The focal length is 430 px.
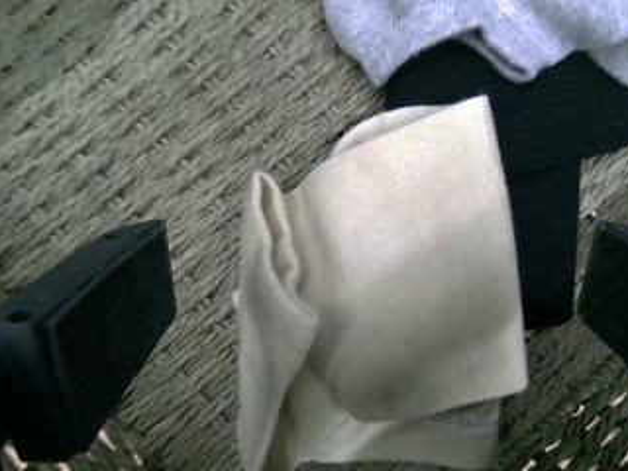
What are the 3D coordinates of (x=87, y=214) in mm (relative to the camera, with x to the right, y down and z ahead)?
(-83, -8, 163)

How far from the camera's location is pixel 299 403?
14.0 cm

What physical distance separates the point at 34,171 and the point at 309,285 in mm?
113

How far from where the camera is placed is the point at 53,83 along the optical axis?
162 mm

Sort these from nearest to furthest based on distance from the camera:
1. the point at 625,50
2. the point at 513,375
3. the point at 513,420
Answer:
the point at 513,375 → the point at 625,50 → the point at 513,420

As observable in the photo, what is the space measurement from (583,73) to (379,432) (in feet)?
0.456

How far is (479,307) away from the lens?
0.113m

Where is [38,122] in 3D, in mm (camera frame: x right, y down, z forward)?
(-100, -41, 163)

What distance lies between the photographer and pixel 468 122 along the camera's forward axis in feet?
0.386

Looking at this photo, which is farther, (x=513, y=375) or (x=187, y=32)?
(x=187, y=32)

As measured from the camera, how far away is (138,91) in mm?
160

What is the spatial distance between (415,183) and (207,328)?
0.094 m

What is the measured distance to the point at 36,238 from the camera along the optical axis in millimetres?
165

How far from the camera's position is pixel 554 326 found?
15.1 cm

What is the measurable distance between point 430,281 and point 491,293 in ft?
0.054

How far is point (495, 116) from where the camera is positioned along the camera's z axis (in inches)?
5.24

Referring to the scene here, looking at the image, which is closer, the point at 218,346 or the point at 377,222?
the point at 377,222

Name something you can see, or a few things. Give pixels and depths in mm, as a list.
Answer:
- cream sock (395, 295): 120 mm
- woven floor (110, 108): 161 mm
- black sock (540, 148): 134 mm
- grey sock (562, 38): 128 mm
